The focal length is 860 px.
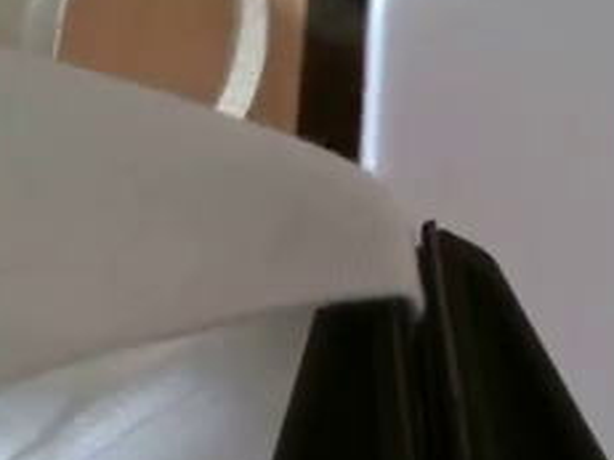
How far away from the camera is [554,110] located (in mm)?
682

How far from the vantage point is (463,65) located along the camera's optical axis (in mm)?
761

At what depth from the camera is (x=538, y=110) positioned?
69.2cm

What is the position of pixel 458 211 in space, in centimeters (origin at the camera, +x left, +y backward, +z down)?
(-12.1, -71.3, -1.5)

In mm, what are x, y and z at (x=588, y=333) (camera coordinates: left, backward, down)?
(-197, -605, 73)

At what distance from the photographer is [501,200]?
69.1 centimetres

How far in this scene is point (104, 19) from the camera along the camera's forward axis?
724mm

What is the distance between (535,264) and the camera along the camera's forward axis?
2.142 feet

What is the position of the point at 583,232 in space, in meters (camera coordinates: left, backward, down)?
(-0.200, -0.632, 0.002)

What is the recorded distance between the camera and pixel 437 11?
2.630 feet

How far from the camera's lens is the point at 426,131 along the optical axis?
76.9 centimetres

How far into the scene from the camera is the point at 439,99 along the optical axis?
76.9 centimetres
